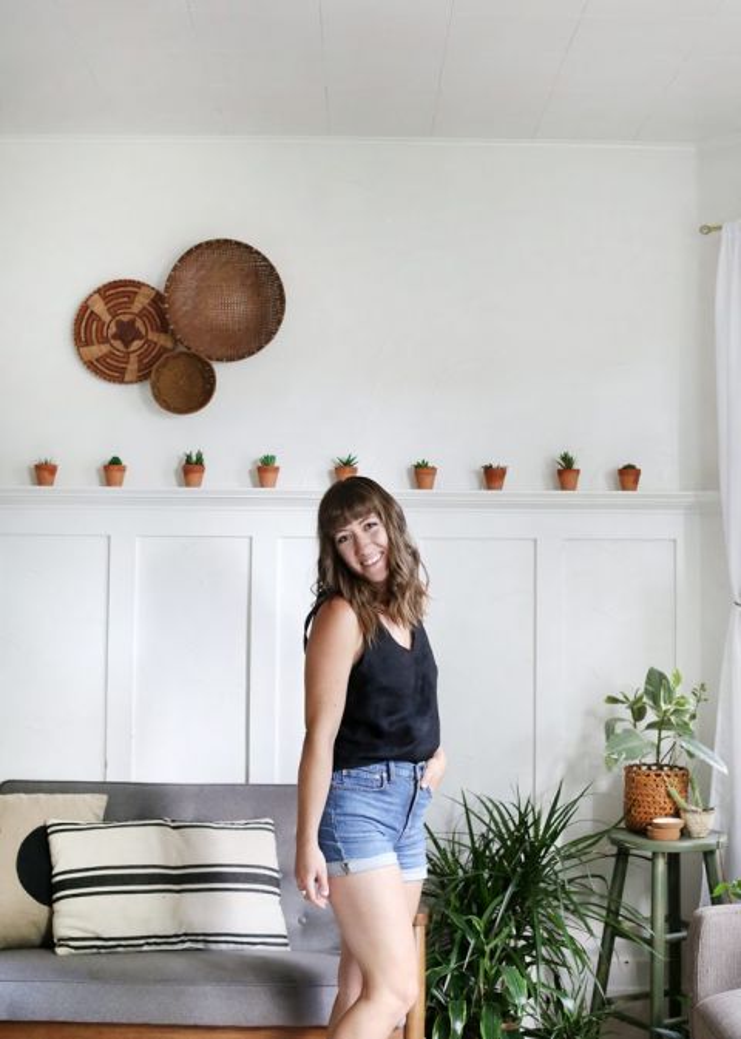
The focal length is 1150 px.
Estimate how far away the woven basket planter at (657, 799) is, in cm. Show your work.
Opposite edges: (644, 764), (644, 834)
Real size ≈ 20.5 cm
Size in the image = 834 - 764 = 70 px
Distance from the camera = focal length × real size / size in the image = 1150 × 20.5 / 70 = 336.8 cm
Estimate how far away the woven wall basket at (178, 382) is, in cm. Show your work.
Opposite edges: (148, 382), (216, 382)
Real size ≈ 21.6 cm
Size in the image = 216 - 148 = 68 px
Distance from the camera = focal length × real size / size in the image = 1150 × 21.6 / 68 = 365.3 cm
